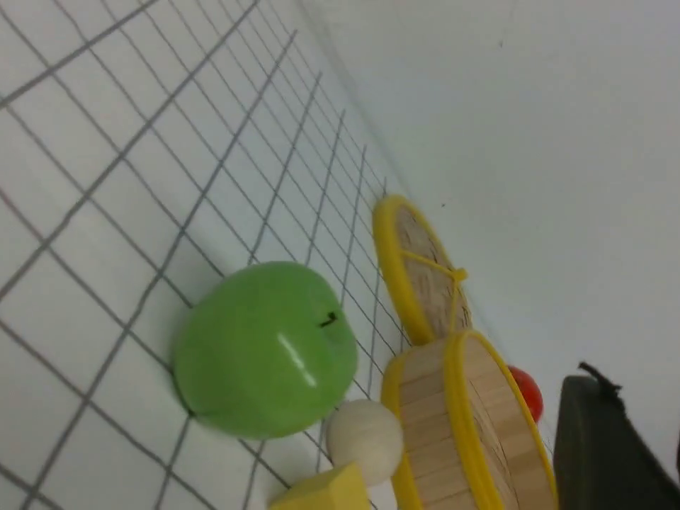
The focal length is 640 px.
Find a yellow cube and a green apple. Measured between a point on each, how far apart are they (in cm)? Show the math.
Yellow cube: pixel (333, 491), depth ≈ 30.4 cm
Green apple: pixel (263, 342), depth ≈ 26.1 cm
Gap in the image plane ≈ 8.0 cm
Depth gap = 30.4 - 26.1 = 4.3 cm
Straight-line distance = sqrt(gap in the image plane^2 + depth gap^2) = sqrt(8.0^2 + 4.3^2) = 9.1 cm
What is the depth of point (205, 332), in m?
0.27
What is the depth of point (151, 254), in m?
0.30
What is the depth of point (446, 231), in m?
0.84
